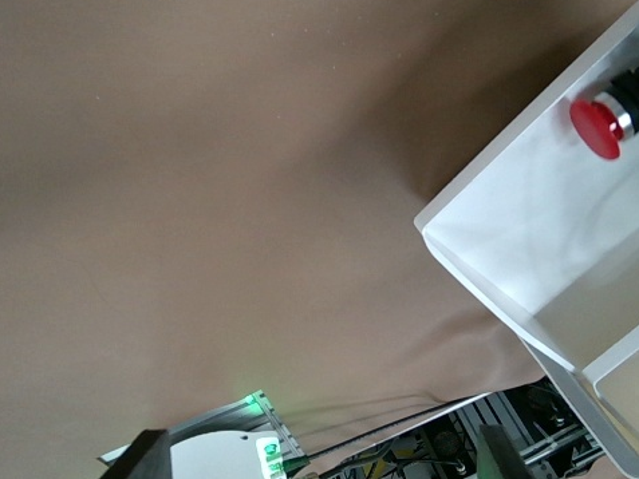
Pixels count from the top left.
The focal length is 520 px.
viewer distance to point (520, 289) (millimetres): 377
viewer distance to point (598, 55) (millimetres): 279
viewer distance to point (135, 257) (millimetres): 438
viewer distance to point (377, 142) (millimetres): 433
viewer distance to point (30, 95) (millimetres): 334
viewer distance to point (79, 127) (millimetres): 356
